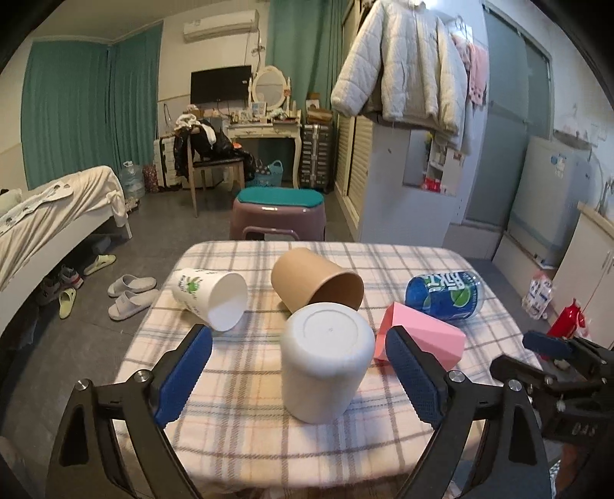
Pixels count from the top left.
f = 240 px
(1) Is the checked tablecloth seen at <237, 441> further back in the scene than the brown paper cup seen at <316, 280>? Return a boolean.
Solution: false
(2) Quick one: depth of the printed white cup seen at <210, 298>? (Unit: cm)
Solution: 23.7 cm
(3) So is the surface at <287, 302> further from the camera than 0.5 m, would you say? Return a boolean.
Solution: false
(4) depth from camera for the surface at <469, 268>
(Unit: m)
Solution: 0.403 m
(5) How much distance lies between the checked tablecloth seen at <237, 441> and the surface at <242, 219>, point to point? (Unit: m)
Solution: 0.696 m
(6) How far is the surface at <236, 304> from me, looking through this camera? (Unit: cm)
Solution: 28.5 cm
